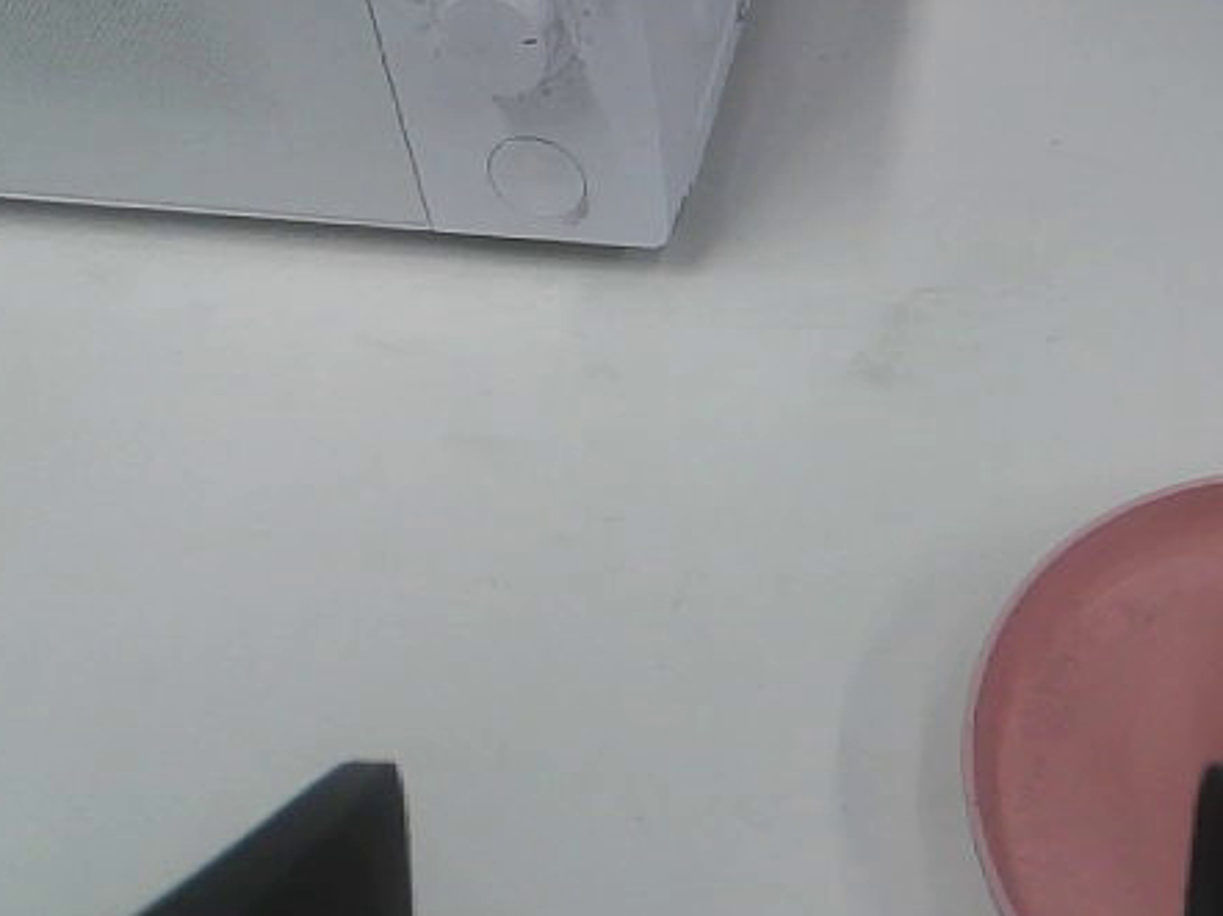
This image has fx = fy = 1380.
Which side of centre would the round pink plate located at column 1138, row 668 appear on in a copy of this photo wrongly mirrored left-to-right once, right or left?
Left.
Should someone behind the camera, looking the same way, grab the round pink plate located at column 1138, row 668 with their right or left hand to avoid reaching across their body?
Right.
